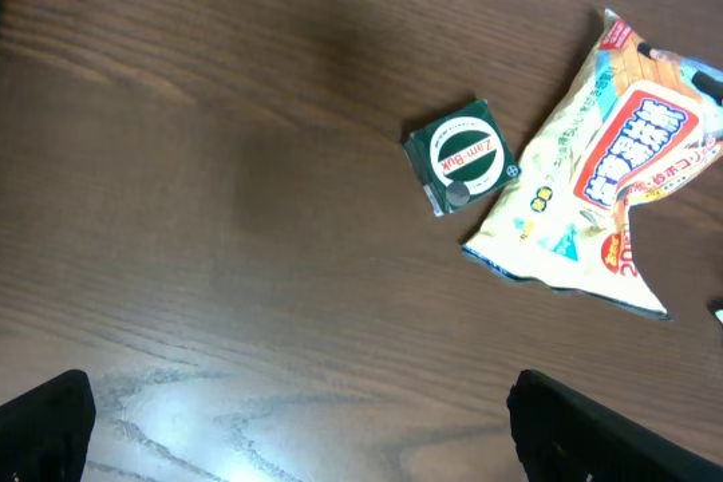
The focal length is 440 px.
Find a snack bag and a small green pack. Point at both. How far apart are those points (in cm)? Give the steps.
Snack bag: pixel (629, 138), depth ≈ 28.3 cm
Small green pack: pixel (459, 153), depth ≈ 30.6 cm
Difference across the image ≈ 10.5 cm
Depth difference = 30.6 - 28.3 = 2.3 cm
Total distance = √(difference across the image² + depth difference²) = √(10.5² + 2.3²) = 10.7 cm
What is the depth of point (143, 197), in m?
0.303
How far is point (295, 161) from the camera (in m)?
0.317
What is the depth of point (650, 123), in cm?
27.9
